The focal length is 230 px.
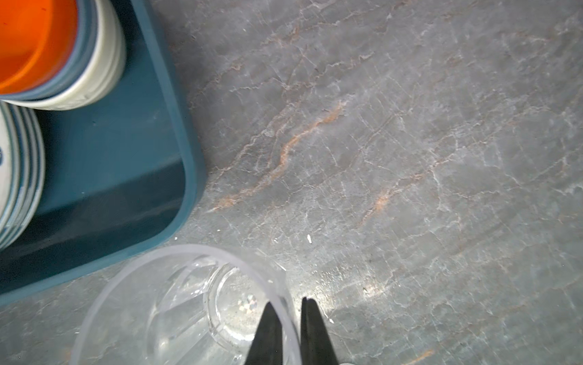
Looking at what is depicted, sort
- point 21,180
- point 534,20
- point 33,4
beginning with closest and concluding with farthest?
point 33,4
point 21,180
point 534,20

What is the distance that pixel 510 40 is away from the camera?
9.38 inches

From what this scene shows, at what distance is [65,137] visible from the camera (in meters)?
0.233

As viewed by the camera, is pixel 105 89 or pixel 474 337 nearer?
pixel 105 89

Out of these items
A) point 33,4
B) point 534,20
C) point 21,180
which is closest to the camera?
point 33,4

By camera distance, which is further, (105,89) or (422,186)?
(422,186)

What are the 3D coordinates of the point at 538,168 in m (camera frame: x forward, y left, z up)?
(0.248, -0.262, 0.014)

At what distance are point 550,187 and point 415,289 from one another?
17.6cm

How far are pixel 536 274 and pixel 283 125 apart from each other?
314 mm

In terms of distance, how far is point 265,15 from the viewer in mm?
232

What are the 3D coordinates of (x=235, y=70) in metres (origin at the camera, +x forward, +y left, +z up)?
(0.236, 0.058, 0.107)

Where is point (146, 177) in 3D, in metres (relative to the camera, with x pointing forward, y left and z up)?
(0.239, 0.150, 0.005)

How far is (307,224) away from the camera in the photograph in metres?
0.249

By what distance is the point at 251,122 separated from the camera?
24.0 cm

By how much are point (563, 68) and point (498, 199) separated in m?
0.141

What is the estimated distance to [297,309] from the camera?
0.838 ft

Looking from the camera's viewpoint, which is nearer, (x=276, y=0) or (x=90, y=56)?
(x=90, y=56)

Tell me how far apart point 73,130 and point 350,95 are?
0.934 ft

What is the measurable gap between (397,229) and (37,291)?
319 mm

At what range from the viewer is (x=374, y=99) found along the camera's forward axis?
241 millimetres

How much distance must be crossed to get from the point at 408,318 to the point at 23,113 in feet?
1.365

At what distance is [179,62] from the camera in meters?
0.234

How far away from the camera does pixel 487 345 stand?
262 mm
